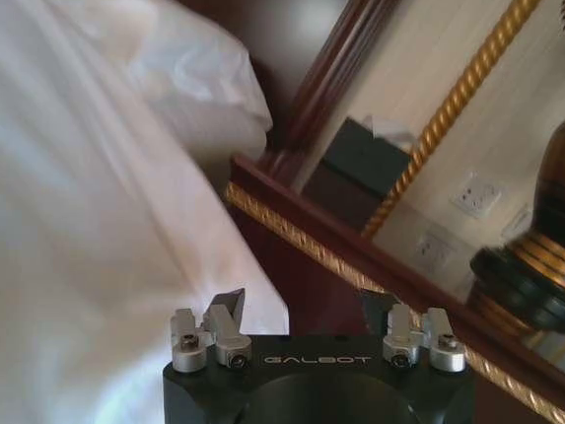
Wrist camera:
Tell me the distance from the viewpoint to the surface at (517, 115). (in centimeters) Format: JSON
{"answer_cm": 85.5}
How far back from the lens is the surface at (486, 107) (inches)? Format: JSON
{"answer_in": 34.3}
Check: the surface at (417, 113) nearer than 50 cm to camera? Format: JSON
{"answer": false}
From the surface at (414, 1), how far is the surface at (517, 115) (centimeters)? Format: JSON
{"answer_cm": 34.8}
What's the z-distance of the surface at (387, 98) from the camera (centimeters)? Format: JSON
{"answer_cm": 93.1}
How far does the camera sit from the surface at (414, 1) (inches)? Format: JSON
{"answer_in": 34.5}
